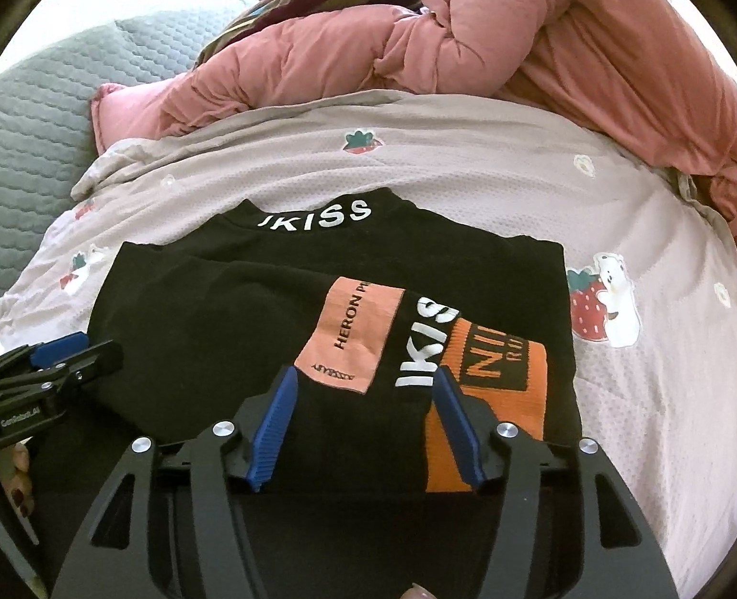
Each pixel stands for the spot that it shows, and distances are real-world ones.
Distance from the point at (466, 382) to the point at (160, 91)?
88.7 centimeters
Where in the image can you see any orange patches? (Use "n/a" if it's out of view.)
(353, 333)
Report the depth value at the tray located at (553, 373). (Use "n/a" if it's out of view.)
n/a
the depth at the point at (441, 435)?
10.6 centimeters
